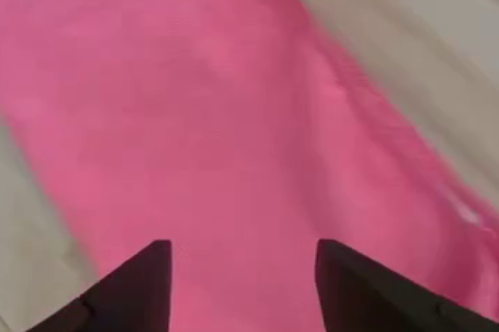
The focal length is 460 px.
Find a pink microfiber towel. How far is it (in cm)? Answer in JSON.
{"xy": [213, 136], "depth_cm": 20.0}
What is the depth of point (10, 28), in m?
0.229
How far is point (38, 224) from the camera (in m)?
0.221
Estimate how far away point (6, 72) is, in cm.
22.9
